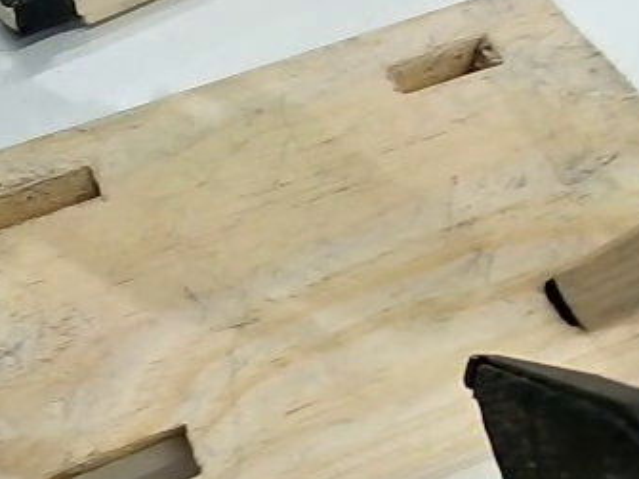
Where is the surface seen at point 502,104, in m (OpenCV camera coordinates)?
(0.056, -0.041, 0.208)

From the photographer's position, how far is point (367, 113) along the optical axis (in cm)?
20.0

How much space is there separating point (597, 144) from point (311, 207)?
0.090m

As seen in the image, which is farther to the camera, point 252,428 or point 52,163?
point 52,163

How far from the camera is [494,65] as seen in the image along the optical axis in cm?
22.1

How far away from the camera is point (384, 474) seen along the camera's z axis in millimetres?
135

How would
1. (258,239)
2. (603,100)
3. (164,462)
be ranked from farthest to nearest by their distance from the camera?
(603,100) → (258,239) → (164,462)

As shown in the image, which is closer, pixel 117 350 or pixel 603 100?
pixel 117 350

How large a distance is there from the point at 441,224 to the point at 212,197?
0.218ft

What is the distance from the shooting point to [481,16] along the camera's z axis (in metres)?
0.230

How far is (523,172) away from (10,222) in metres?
0.156

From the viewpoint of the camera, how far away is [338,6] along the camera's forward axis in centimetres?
27.0

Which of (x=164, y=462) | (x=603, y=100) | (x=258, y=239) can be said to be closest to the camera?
(x=164, y=462)

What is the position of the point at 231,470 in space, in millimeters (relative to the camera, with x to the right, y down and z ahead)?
(-20, 54, 129)

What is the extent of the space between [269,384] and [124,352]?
0.039 meters

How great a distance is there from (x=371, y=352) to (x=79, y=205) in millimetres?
95

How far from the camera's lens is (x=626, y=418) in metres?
0.068

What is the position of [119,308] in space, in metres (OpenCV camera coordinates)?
(-0.053, 0.018, 0.149)

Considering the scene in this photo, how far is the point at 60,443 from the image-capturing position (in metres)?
0.125

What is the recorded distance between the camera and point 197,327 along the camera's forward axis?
14.9 cm

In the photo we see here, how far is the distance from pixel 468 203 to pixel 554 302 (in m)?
0.037

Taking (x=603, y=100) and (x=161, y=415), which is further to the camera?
(x=603, y=100)

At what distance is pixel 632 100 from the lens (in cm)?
21.5
